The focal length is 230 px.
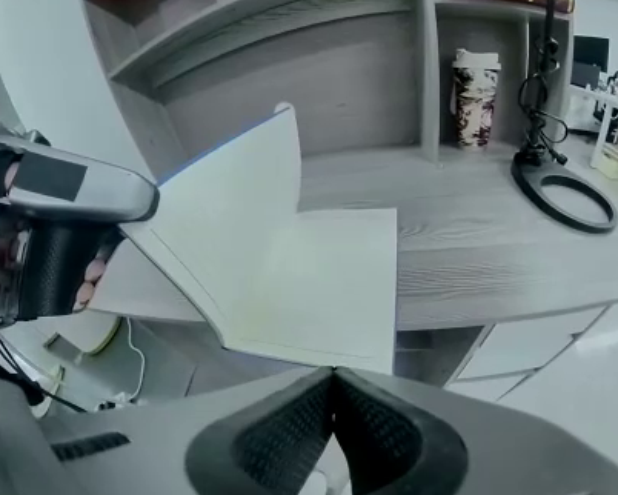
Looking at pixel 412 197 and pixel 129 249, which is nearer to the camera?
pixel 412 197

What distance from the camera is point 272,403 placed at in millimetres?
71

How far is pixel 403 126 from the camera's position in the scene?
45.6 centimetres

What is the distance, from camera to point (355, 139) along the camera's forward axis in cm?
50.2

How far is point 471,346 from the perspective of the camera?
260 mm

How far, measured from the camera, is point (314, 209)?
0.342m

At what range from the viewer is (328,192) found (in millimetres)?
374

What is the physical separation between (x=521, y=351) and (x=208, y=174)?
472 millimetres

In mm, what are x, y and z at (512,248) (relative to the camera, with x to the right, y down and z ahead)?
(212, -1, 190)

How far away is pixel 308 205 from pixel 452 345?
1.148 ft

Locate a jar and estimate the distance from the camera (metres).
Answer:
(475, 94), 0.304 metres

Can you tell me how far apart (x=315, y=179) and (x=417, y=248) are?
259 millimetres

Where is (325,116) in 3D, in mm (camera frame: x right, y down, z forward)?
(31, -296, 484)

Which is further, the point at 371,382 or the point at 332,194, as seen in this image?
the point at 332,194

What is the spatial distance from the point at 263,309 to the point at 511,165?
446 mm

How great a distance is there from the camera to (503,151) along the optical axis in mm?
353

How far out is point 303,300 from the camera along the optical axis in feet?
0.707
